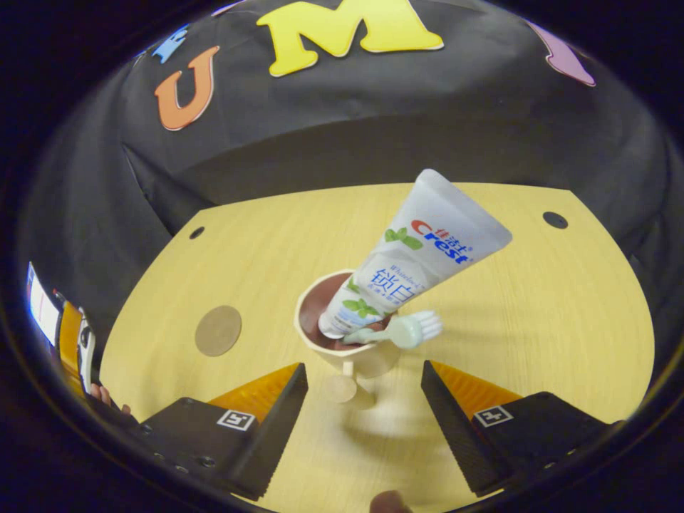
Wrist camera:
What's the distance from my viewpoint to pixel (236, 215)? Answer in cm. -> About 55.3 cm.
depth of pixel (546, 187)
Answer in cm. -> About 34.5 cm.
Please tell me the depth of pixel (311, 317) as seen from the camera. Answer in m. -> About 0.172 m.
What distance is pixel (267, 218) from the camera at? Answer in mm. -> About 487 mm.
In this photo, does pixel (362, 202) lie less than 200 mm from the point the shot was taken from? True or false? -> False.
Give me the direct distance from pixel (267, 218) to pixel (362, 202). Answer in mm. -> About 214 mm.
